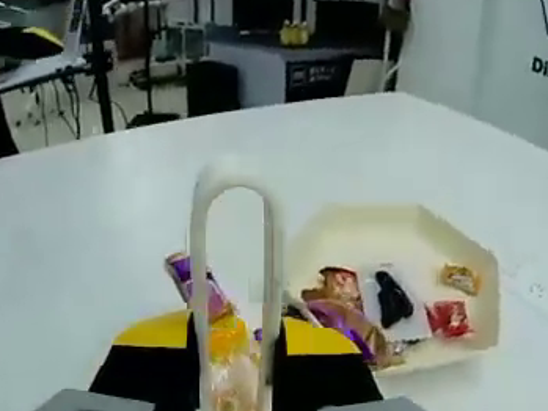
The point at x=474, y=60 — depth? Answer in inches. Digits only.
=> 72.3
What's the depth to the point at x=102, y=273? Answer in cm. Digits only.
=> 28.4
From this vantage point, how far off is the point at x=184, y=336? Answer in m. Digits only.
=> 0.088
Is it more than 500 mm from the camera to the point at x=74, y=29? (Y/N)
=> Y.
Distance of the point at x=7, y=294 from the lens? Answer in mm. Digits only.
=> 235
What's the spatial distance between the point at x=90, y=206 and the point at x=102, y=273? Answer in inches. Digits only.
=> 5.2
